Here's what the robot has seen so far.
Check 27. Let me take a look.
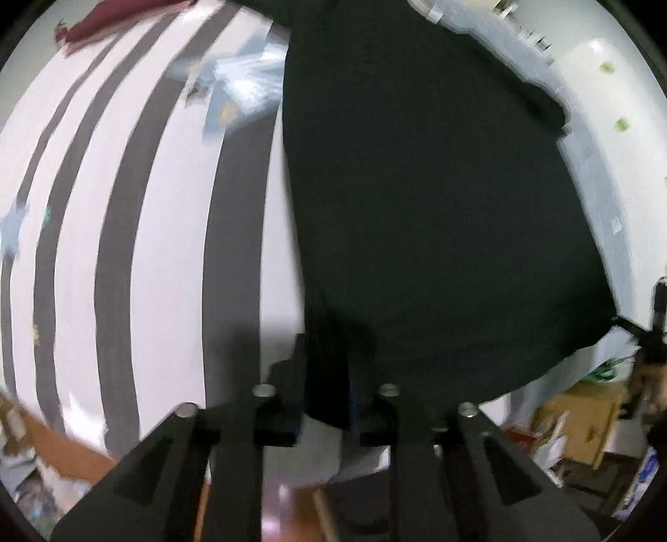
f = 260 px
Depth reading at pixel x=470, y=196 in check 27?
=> About 5.6 in.
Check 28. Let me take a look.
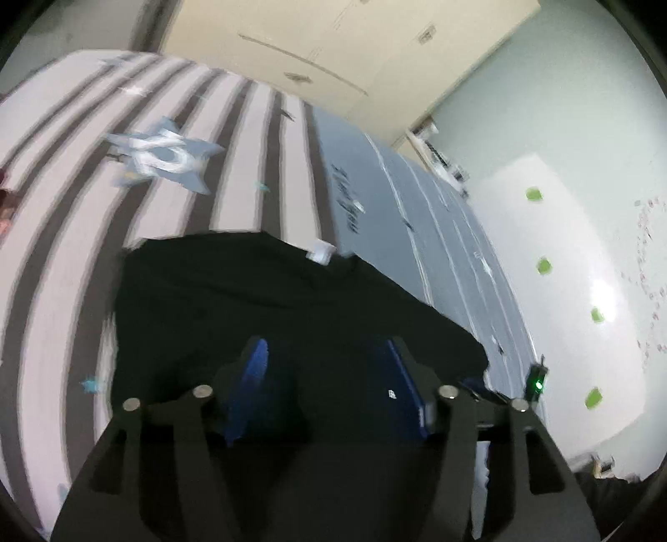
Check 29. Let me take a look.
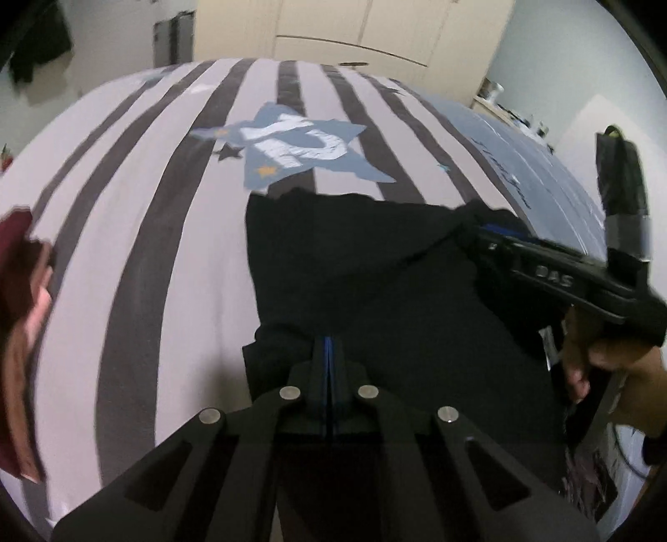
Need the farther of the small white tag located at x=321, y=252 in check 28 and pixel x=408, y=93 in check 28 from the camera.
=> Pixel x=408, y=93 in check 28.
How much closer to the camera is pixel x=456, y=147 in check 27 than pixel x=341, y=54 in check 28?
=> 32.1 in.
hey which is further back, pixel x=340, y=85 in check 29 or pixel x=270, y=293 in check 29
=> Pixel x=340, y=85 in check 29.
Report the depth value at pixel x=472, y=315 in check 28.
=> About 21.6 in.
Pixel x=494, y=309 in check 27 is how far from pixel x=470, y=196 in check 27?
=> About 2.9 in.
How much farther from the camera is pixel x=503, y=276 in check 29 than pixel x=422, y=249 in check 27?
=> 0.9 in.
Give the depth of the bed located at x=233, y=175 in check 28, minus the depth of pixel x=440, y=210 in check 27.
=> 8.2 in.
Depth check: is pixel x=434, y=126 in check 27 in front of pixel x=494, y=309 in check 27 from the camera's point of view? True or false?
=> False.
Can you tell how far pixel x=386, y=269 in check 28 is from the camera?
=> About 17.1 in.
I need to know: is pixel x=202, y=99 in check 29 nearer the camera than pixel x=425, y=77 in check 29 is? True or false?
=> True.
